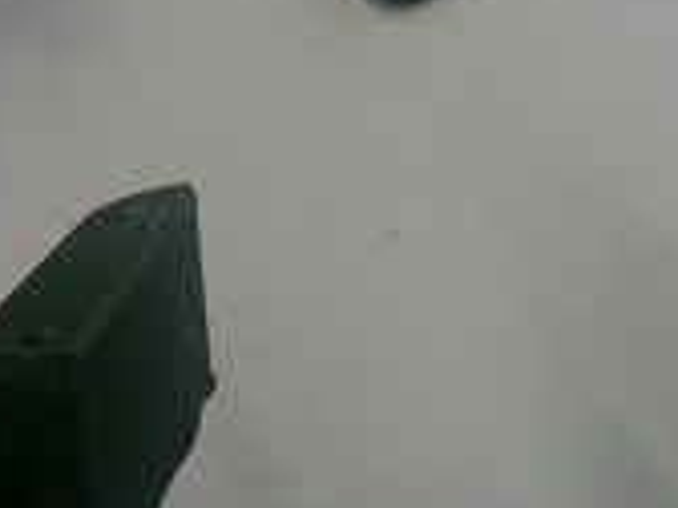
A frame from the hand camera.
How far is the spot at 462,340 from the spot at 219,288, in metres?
Around 0.062 metres
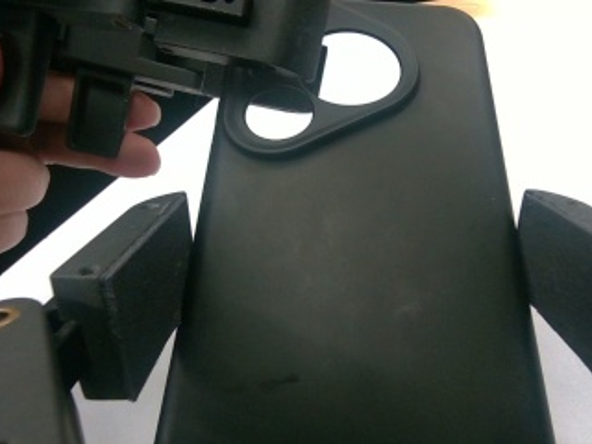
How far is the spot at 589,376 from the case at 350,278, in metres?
Around 0.115 metres
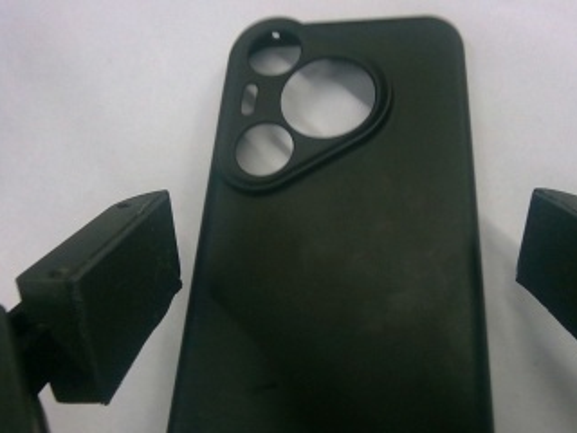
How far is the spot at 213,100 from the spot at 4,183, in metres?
Around 0.081 metres
